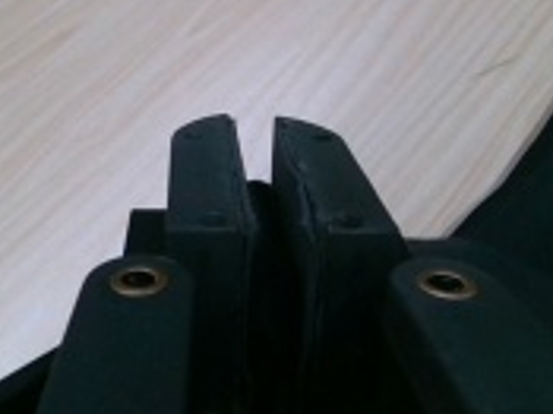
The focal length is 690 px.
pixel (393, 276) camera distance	7.8 cm
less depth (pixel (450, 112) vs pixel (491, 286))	Pixel (491, 286)
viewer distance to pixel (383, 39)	35.5 cm
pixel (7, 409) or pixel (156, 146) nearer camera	Pixel (7, 409)
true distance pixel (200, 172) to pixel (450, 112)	25.8 cm
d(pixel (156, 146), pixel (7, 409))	27.0 cm
